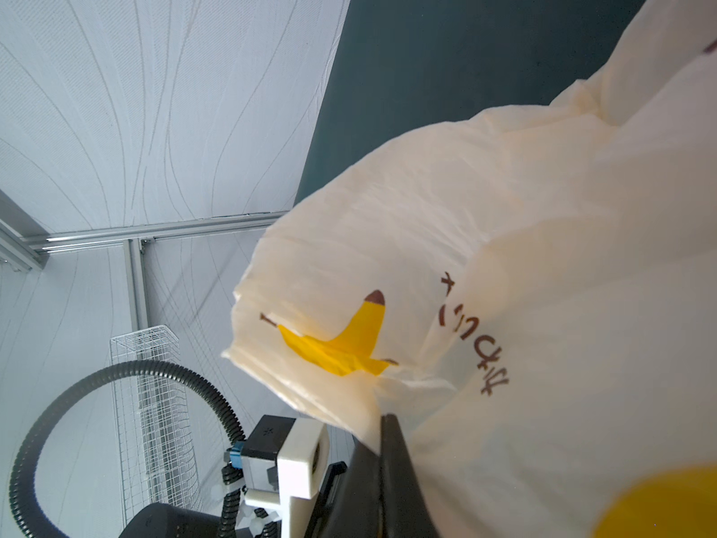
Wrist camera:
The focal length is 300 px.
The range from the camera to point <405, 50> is 0.344m.
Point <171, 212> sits 0.772m from the camera.
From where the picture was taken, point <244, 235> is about 0.881m away.
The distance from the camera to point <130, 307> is 0.740m.
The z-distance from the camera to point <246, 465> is 0.207m.
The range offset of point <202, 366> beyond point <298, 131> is 0.100m.
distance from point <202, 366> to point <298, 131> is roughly 0.564m
